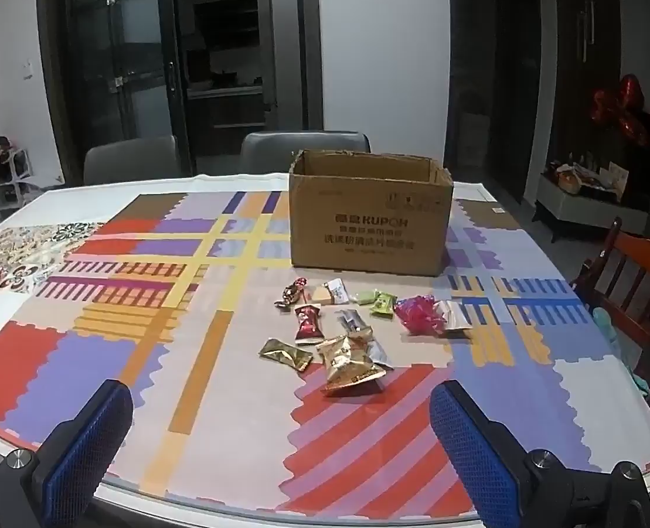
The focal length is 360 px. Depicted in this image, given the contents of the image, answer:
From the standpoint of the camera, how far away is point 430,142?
5.349 ft

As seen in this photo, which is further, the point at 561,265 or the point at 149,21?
the point at 561,265

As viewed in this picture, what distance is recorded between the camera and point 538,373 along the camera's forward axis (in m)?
0.378

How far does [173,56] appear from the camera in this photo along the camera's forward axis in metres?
1.492

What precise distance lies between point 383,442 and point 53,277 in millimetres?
622

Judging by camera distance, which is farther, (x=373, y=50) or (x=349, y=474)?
(x=373, y=50)

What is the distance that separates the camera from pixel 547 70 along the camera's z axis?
2.085 metres

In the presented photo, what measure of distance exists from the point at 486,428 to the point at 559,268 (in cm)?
239.8

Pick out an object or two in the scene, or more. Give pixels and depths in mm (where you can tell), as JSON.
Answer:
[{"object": "snacks", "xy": [347, 325]}, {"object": "open cardboard box", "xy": [370, 217], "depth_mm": 503}]

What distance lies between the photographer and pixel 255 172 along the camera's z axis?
99.2 centimetres

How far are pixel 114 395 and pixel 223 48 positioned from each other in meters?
4.126

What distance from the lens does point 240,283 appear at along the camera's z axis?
52.5 centimetres

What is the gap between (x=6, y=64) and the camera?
1.302 m

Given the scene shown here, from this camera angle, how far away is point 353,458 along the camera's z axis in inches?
11.68

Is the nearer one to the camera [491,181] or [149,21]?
[149,21]

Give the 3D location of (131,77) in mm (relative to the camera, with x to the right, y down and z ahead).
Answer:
(-1013, -1042, 1566)

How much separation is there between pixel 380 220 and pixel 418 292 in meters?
0.119

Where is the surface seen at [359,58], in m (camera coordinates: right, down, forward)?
(0.179, -0.921, 1.431)
